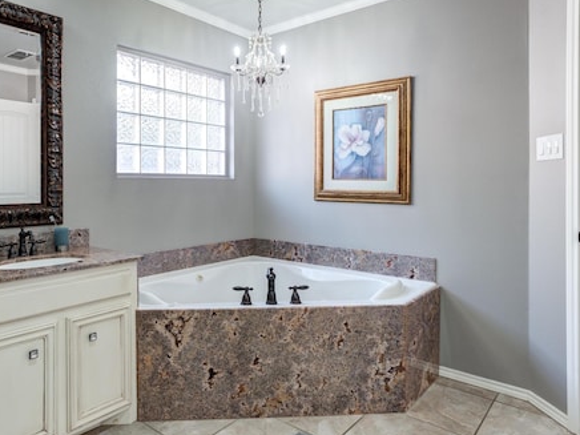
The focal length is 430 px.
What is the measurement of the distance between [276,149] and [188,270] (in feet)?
4.14

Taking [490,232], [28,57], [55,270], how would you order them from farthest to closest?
[490,232] > [28,57] > [55,270]

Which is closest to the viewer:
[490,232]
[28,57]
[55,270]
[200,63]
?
[55,270]

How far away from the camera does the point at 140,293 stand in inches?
96.5

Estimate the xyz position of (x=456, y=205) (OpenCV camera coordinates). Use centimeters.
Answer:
(104, -8, 281)

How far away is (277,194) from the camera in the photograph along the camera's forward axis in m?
3.64

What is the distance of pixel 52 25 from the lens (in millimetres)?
2236

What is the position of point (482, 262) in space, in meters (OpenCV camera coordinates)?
(1.16, 0.27, 2.74)

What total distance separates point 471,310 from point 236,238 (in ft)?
5.93

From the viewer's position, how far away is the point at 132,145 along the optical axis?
9.34 ft

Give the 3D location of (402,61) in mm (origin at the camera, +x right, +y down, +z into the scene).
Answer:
(755, -1059, 2924)

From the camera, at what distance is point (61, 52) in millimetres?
2298

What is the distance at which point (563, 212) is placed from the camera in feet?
7.59

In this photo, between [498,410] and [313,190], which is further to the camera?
[313,190]

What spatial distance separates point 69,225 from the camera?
2.42 metres

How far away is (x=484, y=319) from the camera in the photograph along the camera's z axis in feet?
9.05

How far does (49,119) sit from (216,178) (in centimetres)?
140

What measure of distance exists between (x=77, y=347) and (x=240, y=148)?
2.15 metres

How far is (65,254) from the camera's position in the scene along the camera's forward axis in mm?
2224

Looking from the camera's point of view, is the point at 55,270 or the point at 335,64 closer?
the point at 55,270

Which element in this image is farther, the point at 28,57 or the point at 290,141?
the point at 290,141

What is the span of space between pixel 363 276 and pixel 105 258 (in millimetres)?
1763

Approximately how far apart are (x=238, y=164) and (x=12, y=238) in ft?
6.17
